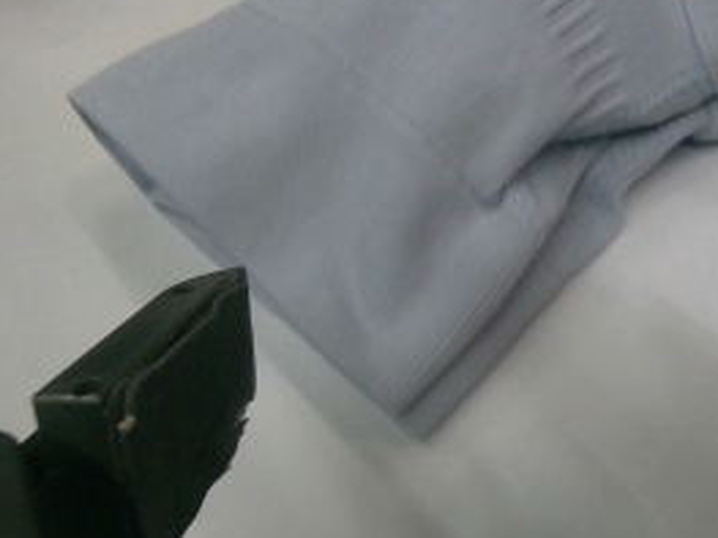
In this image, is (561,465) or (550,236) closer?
(561,465)

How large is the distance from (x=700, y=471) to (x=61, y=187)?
0.220 meters

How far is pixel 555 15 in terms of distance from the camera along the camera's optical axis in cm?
15.4

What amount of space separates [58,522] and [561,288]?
0.410 feet

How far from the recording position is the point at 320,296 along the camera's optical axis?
0.511ft

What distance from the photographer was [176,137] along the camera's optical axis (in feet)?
0.545

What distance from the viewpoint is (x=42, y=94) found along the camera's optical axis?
27.0 cm

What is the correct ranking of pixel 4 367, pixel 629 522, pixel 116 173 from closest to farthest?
pixel 629 522 < pixel 4 367 < pixel 116 173

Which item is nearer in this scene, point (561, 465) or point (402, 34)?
point (561, 465)

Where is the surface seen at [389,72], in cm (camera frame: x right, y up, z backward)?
(0.8, 5.2, -15.8)

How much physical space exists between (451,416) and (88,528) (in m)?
0.088

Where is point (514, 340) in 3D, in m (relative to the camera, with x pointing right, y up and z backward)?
(0.040, -0.018, -0.149)

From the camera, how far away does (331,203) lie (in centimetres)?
16.0

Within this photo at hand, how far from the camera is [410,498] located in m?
0.131

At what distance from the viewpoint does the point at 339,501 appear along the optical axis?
13.4cm

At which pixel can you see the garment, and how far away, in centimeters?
[438, 173], 15.4 centimeters

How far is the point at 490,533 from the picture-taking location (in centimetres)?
12.2

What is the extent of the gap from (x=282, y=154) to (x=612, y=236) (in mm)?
95
